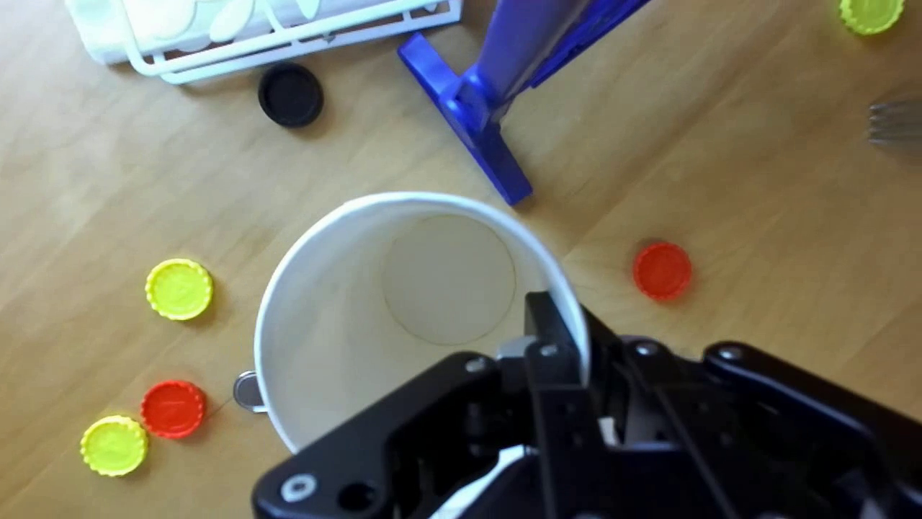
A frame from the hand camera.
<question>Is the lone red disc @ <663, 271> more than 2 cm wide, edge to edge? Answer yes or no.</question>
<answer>Yes</answer>
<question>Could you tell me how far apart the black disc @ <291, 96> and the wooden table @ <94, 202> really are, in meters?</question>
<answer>About 0.117 m</answer>
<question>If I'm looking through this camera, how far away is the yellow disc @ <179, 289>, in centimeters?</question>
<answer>About 27.7 cm</answer>
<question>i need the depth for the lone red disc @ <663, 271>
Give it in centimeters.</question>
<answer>About 29.7 cm</answer>
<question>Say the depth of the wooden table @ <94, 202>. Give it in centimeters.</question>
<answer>About 27.4 cm</answer>
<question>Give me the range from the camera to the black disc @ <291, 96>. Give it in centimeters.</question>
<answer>About 26.9 cm</answer>
